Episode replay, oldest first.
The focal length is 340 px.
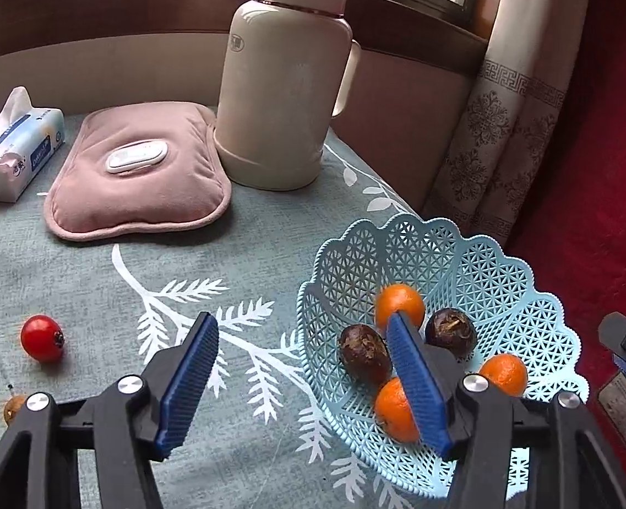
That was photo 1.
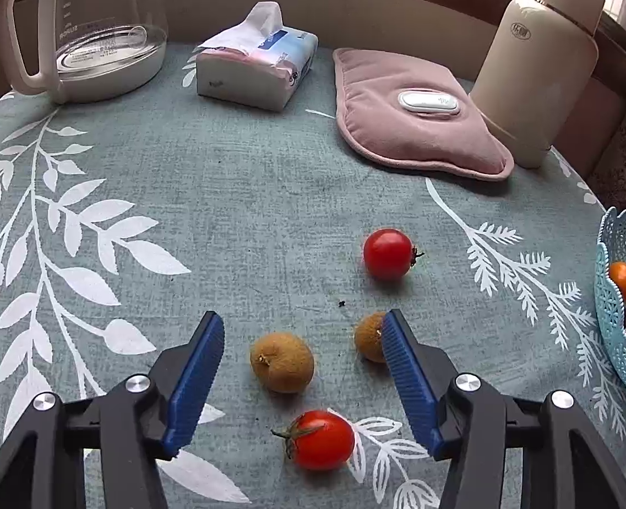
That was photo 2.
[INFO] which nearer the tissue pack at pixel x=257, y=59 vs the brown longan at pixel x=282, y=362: the brown longan
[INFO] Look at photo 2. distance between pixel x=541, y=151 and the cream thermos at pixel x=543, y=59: 4.5 inches
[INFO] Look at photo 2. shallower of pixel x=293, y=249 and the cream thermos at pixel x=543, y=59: pixel x=293, y=249
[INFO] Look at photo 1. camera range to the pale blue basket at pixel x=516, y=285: 9.8 inches
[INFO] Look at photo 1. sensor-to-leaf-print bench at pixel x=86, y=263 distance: 8.4 inches
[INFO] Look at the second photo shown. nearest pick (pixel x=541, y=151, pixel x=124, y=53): pixel x=124, y=53
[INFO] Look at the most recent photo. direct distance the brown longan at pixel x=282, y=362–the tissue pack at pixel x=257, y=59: 9.8 inches
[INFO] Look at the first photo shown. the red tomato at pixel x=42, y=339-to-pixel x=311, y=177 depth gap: 8.6 inches
